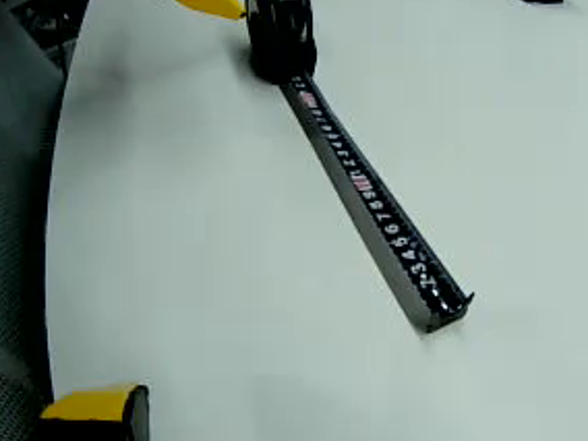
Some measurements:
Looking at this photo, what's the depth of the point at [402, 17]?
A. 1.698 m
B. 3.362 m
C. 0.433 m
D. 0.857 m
C. 0.433 m
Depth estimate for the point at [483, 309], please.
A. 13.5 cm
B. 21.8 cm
B. 21.8 cm
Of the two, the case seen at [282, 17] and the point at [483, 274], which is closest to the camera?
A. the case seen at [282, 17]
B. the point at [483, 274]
B. the point at [483, 274]
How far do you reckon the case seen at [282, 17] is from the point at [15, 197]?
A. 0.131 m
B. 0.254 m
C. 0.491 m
B. 0.254 m
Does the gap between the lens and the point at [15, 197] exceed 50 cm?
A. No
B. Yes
A. No
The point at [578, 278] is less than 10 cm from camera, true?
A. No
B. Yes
A. No
